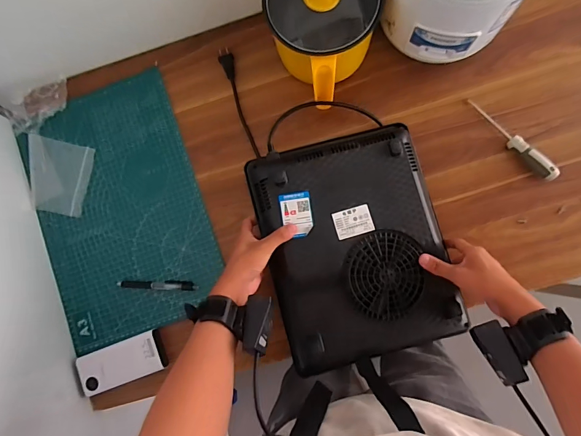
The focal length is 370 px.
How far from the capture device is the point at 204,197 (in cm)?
65.0

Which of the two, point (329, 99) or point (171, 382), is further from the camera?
point (329, 99)

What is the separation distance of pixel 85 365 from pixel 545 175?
816 mm

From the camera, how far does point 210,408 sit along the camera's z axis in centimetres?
38.4

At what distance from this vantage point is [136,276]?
0.650 m

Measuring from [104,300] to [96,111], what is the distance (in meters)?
0.348

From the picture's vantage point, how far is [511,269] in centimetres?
61.1

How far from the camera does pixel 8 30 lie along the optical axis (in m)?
0.614

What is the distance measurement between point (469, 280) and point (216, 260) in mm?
397

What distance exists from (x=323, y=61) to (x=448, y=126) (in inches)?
9.87

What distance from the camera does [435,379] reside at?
628 millimetres

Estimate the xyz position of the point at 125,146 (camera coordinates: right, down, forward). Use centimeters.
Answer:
(-30.2, -13.1, 67.4)

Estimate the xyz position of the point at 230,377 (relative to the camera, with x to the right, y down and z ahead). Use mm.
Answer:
(-68, 182, 419)

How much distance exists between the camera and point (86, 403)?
2.085ft

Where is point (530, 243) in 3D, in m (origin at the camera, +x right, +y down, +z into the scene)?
(0.393, 0.042, 0.602)

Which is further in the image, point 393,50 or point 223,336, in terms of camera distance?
point 393,50

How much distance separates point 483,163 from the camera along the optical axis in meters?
0.617

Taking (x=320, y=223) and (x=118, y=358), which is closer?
(x=320, y=223)

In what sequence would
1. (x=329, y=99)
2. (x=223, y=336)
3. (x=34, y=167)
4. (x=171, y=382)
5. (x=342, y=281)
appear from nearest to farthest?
1. (x=171, y=382)
2. (x=223, y=336)
3. (x=342, y=281)
4. (x=329, y=99)
5. (x=34, y=167)

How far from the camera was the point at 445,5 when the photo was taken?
48.7 centimetres

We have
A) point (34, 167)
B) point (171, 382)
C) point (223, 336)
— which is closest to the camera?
point (171, 382)

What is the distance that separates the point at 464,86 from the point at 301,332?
483 millimetres

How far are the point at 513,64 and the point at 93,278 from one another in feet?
2.686
